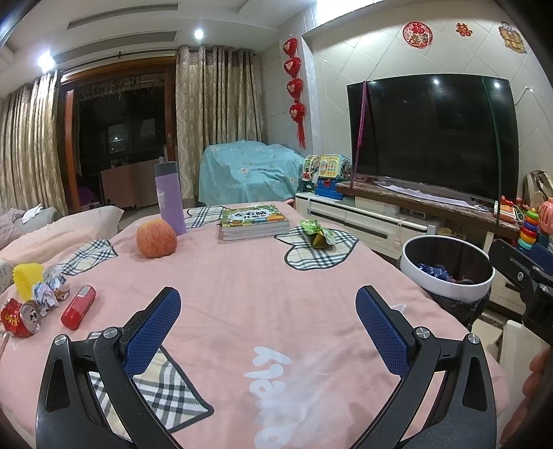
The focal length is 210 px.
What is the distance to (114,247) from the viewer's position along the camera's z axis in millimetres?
454

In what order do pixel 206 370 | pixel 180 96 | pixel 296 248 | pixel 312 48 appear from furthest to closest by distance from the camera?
pixel 180 96, pixel 312 48, pixel 296 248, pixel 206 370

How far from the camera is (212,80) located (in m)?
2.108

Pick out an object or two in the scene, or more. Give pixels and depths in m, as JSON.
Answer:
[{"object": "green wrapper", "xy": [320, 235], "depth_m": 0.404}, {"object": "purple bottle", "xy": [169, 199], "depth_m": 0.502}, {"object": "worktop", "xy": [242, 294], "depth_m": 0.296}]

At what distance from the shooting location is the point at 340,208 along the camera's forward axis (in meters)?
1.427

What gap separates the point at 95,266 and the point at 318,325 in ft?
1.540

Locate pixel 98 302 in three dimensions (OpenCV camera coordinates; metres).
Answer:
(-0.279, 0.125, 0.257)

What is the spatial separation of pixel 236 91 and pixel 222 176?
131.2cm

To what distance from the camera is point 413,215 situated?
1081mm

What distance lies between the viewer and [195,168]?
235.4 cm

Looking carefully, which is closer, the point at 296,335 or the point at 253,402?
the point at 253,402

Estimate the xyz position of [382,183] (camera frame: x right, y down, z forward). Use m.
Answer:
(0.832, -0.309, 1.340)

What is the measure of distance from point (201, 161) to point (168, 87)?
1.099 m

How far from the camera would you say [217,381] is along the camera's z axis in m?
0.157

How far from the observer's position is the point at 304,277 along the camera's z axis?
326 millimetres

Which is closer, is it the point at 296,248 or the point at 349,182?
the point at 296,248

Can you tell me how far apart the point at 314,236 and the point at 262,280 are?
14.8cm

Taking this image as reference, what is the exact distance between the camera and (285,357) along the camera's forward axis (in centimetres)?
18.4
